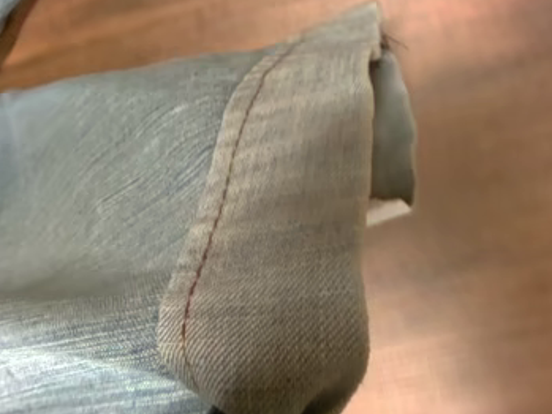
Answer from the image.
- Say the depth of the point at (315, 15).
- 243mm
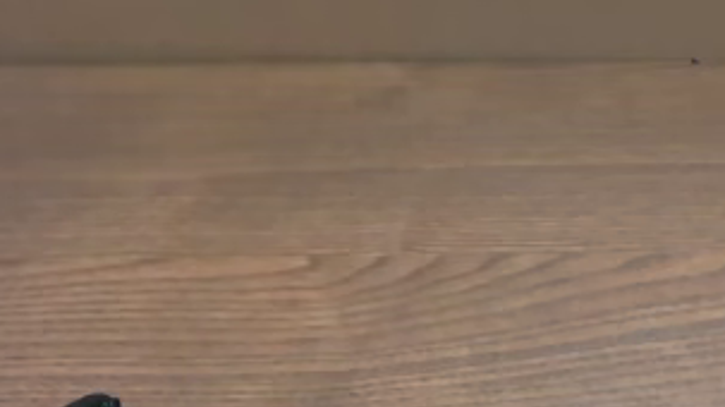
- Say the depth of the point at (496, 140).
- 504mm
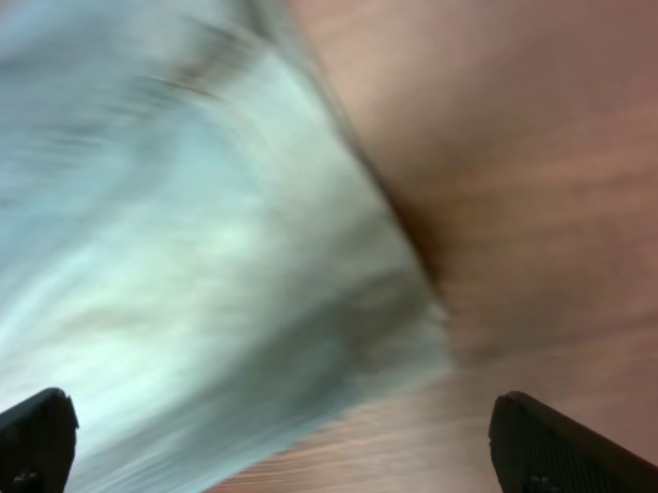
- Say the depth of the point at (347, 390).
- 213mm
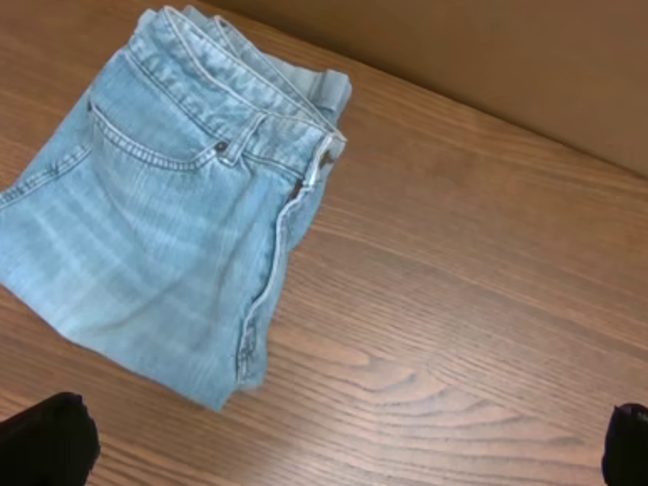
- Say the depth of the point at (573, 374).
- 449mm
